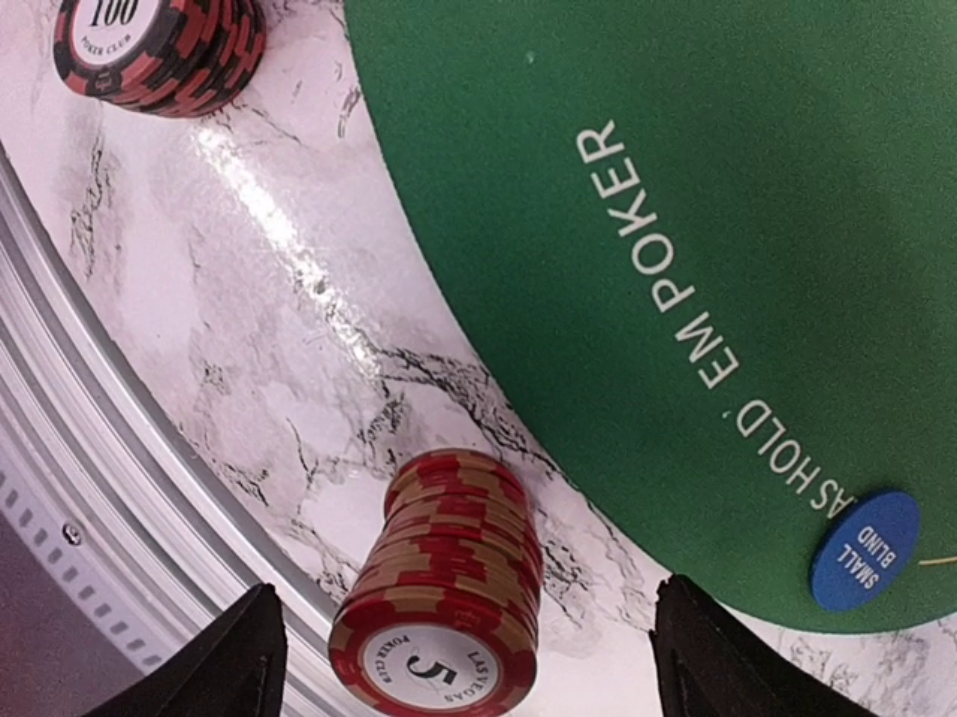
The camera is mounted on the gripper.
[INFO] estimated depth of the blue marker disc (cm): 12.9
[INFO] L/R offset to the blue marker disc (cm; positive means left): -13.2
